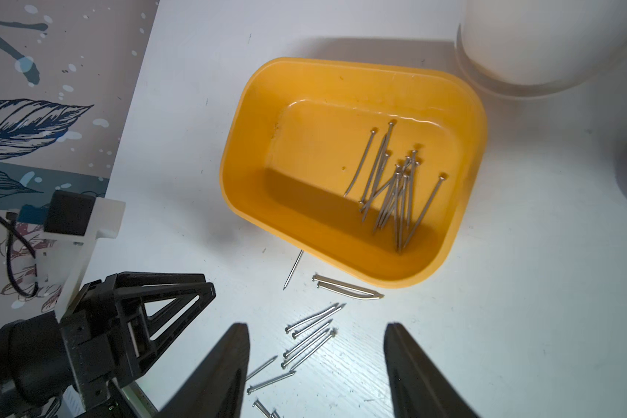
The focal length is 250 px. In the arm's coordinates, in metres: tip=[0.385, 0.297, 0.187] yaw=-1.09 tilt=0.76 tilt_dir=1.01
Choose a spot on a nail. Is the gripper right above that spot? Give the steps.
Nail: pixel (372, 129)
Spot straight below the gripper: (377, 289)
Gap right in the image ≈ -0.013 m
Gap up in the image ≈ 0.146 m
Image right, in the arm's axes = (cos(yaw), sin(yaw)) = (cos(-1.09), sin(-1.09)) = (0.462, -0.887)
Image up, in the arm's axes = (-sin(yaw), cos(yaw)) = (0.887, 0.462)
Move = gap right × image right + gap up × image up = -0.013 × (0.462, -0.887) + 0.146 × (0.887, 0.462) = (0.123, 0.079) m
Target = tip + move = (0.385, 0.297) + (0.123, 0.079) = (0.508, 0.376) m
Length of the move = √(0.123² + 0.079²) = 0.146 m
Lined up (within 0.02 m)? 0.146 ≥ 0.02, so no
